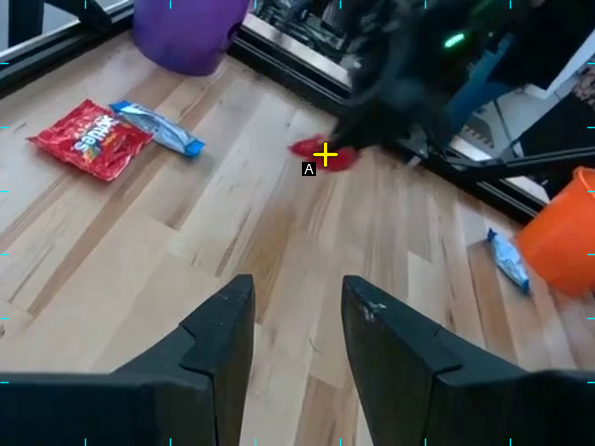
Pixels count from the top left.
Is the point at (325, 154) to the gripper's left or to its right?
right
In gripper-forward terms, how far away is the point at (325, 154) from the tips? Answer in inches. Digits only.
11.0
